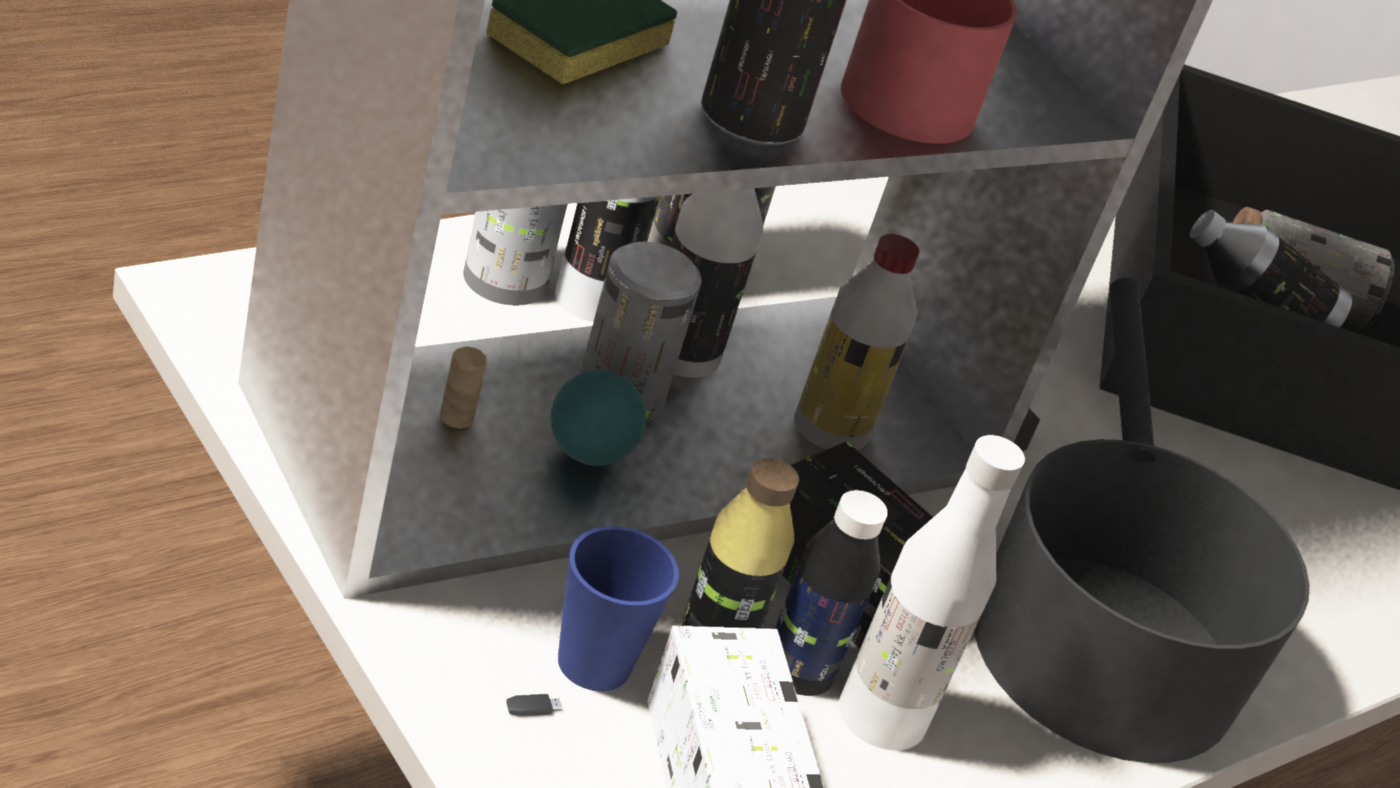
Input: Does the camera see the pot at (1148,570) from a shorter distance than the cup at (602,621)? (yes/no)
Output: No
Input: Is it more than 2 m from the camera to the cylinder at (463,387)? (yes/no)
Output: No
Input: Length of the straight line joining the bottle at (831,592) and the cup at (602,621), in m? Digits only.
Output: 0.15
Input: is the camera less than 0.7 m away from the bottle at (831,592)
(yes/no)
Output: No
Input: How much extra distance from the camera does pixel (1199,54) have compared with pixel (668,489), in m? Digits only.
Output: 2.23
Input: How far does the camera sit from pixel (834,694), in m? Digits only.
Output: 1.31
